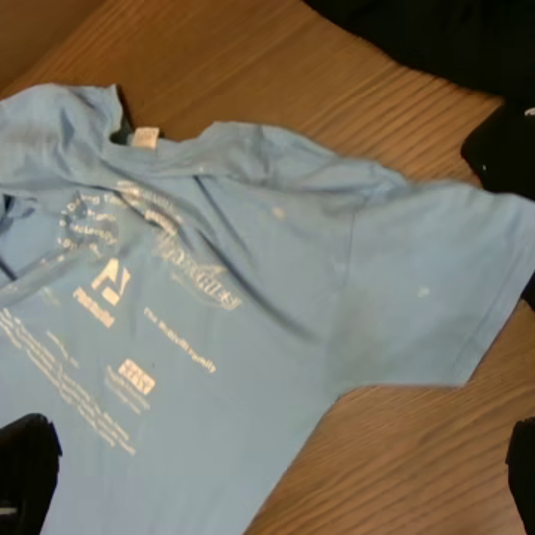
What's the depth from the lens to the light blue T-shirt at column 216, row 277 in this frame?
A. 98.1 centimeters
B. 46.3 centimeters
B. 46.3 centimeters
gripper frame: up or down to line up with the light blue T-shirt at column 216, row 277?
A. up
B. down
B. down
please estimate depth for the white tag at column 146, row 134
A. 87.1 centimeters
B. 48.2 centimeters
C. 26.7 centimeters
B. 48.2 centimeters
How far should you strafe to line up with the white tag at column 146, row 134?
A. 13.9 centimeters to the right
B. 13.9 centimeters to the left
B. 13.9 centimeters to the left
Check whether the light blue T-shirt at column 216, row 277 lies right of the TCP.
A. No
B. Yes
A. No
